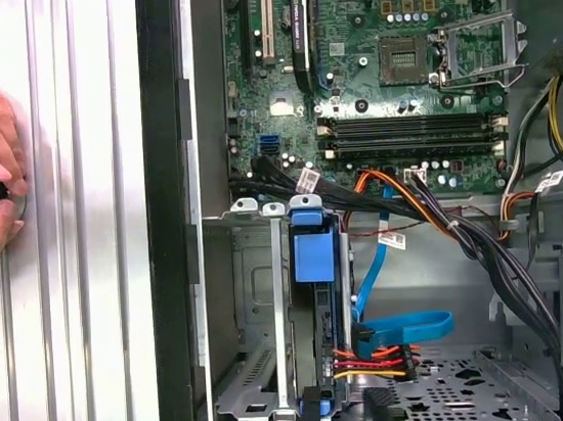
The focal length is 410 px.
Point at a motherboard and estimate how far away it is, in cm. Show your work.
Location: (344, 87)
Edges: (227, 97), (505, 97)
Span in pixels = 505 - 227 = 278 px
True span ≈ 24.6 cm
Depth = focal length × true span / span in pixels = 410 × 24.6 / 278 = 36.3 cm
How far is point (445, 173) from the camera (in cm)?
35.8
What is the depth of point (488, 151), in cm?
35.6
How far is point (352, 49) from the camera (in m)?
0.360
